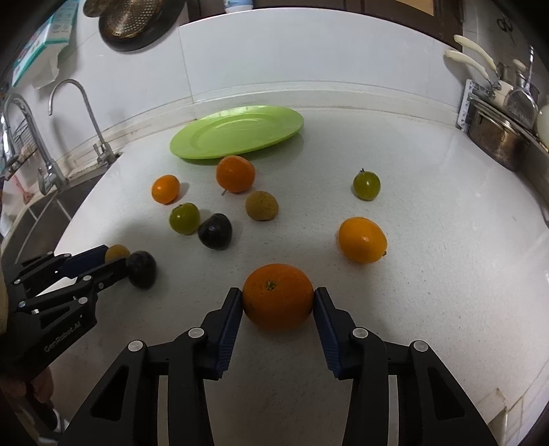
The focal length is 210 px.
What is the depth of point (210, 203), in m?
0.21
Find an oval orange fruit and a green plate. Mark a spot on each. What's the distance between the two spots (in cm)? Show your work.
Oval orange fruit: pixel (277, 293), depth: about 10.0 cm
Green plate: pixel (237, 130), depth: about 32.1 cm
Difference across the image: about 21.6 cm
Depth difference = 32.1 - 10.0 = 22.1 cm
Total distance = sqrt(difference across the image^2 + depth difference^2) = sqrt(21.6^2 + 22.1^2) = 30.9 cm
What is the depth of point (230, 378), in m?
0.10
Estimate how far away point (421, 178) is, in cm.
21.9
